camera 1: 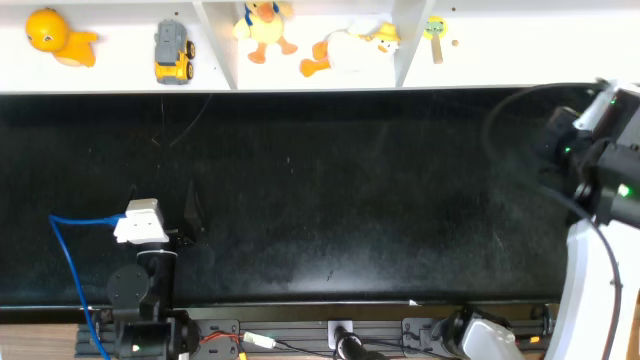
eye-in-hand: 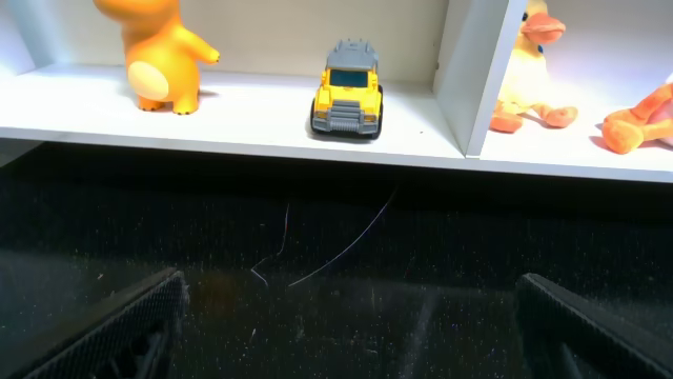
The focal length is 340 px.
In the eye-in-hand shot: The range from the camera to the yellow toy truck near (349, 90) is eleven inches.
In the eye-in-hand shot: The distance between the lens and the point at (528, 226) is fourteen inches.
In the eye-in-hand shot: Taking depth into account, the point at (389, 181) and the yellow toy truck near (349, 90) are seven inches apart.
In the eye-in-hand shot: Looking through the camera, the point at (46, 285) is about eleven inches away.
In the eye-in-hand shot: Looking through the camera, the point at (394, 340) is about ten inches away.
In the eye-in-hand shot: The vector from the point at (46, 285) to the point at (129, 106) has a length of seven inches.
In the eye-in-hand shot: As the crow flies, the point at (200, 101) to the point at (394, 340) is twelve inches.
